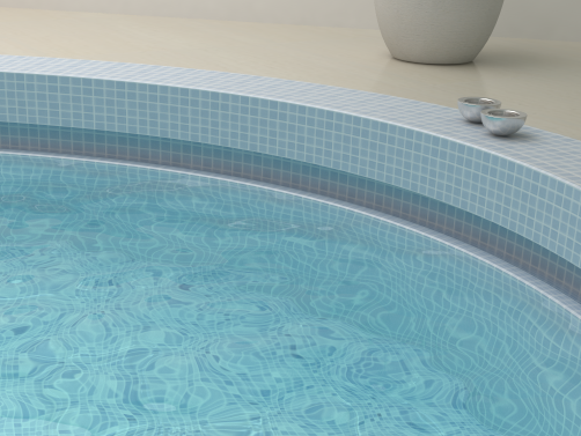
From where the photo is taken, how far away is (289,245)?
3206mm

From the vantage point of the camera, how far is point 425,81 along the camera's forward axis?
453cm

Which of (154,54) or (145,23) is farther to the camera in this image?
(145,23)

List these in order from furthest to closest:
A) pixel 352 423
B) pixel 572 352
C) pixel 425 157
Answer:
1. pixel 425 157
2. pixel 572 352
3. pixel 352 423

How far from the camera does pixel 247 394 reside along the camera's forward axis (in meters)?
2.25

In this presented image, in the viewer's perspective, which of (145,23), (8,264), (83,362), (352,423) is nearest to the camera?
(352,423)

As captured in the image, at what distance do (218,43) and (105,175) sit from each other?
66.8 inches

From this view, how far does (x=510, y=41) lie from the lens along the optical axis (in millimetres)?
5777

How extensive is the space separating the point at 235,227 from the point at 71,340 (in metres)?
0.98

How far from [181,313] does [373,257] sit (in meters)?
0.73

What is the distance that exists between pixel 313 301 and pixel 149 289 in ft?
1.48

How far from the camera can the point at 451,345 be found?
2.55 metres

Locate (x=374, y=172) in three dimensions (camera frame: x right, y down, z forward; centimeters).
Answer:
(28, -15, 347)

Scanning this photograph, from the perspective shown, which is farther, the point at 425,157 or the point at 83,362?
the point at 425,157

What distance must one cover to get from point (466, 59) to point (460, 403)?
299 cm

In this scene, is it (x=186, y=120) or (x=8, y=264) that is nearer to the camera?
(x=8, y=264)

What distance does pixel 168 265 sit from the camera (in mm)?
3000

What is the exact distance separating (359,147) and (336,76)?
1.14 meters

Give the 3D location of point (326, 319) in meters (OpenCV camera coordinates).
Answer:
(0.09, 0.27, 2.67)

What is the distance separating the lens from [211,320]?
8.62 ft

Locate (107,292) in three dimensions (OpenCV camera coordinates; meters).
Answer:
(-0.50, 0.20, 2.79)

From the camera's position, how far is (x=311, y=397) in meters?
2.25

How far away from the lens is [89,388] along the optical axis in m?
2.25
